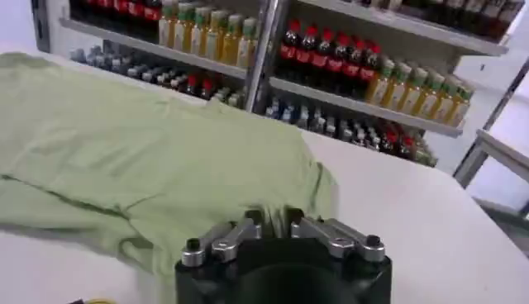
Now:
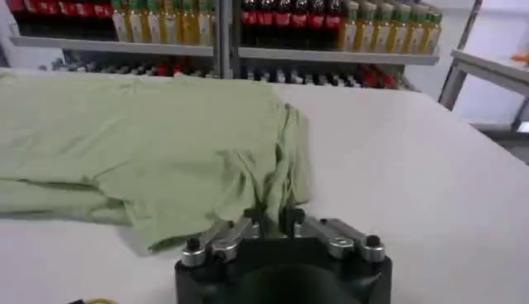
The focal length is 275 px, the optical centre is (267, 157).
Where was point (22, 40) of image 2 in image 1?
[70, 23]
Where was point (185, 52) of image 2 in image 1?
[218, 69]
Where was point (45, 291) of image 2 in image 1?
out of view
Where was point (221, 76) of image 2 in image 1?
[247, 98]
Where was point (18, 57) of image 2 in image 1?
[60, 36]
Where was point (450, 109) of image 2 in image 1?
[465, 187]
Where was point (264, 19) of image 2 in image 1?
[301, 56]
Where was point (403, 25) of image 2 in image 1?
[434, 93]
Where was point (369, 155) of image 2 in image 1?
[389, 238]
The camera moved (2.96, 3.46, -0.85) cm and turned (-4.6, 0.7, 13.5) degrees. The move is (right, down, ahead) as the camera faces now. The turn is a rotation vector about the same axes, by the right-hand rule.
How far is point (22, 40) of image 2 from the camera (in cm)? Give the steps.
Match in image 1: (70, 23)
Lens distortion: small
With the camera's turn undone = (70, 23) rotated by (4.6, -0.7, -13.5) degrees = (28, 47)
Disparity in y = 47 - 40 = 7 px, too small to triangulate
Depth by eye ≈ 118.0 cm
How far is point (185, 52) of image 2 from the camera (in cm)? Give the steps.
Match in image 1: (218, 69)
Lens distortion: small
With the camera's turn undone = (218, 69) rotated by (4.6, -0.7, -13.5) degrees = (191, 59)
Disparity in y = 59 - 52 = 7 px, too small to triangulate
Depth by eye ≈ 119.5 cm
